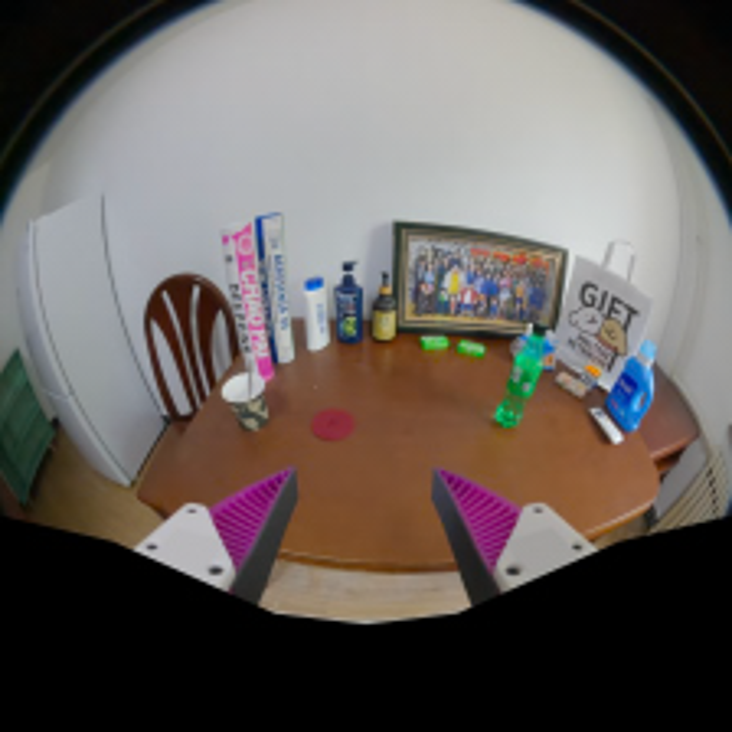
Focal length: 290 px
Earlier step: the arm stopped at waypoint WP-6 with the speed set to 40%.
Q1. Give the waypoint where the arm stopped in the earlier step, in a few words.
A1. Waypoint WP-6

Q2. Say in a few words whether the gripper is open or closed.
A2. It is open.

Q3. What's the 3D distance the point at x=233, y=540 to the table at x=377, y=442?
A3. ~48 cm.

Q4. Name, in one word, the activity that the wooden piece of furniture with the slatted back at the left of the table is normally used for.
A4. Sitting

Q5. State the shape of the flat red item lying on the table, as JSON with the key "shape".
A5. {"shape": "round"}

Q6. how far is the point at x=129, y=413 from the point at x=220, y=282 in real life
A6. ~104 cm.

Q7. Which is closer to where the photo was taken from, the point at x=233, y=540 or the table at x=377, y=442?
A7. The point at x=233, y=540.

